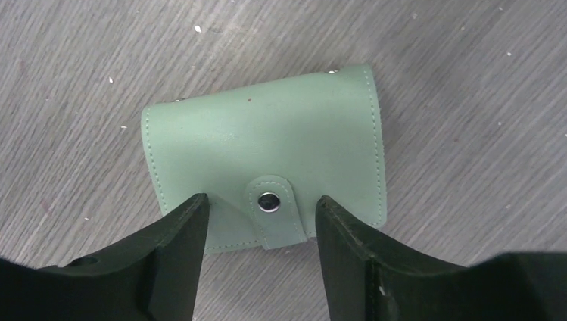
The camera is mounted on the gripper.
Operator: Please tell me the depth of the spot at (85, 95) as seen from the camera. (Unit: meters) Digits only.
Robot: 0.156
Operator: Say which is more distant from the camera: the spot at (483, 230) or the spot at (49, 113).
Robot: spot at (483, 230)
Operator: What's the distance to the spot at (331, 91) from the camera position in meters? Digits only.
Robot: 0.143
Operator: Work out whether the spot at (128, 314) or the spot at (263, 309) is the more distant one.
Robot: spot at (263, 309)
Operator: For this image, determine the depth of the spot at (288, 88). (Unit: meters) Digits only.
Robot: 0.143
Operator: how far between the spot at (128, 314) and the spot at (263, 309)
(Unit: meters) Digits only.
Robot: 0.139
